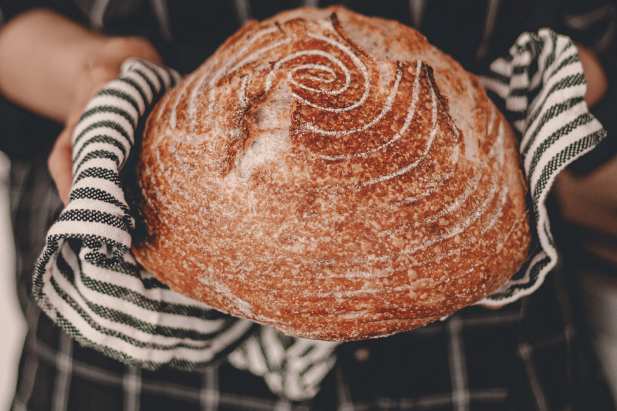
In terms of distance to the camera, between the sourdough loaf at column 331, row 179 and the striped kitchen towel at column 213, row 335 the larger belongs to the striped kitchen towel.
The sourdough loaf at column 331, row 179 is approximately 21.1 centimeters in width.
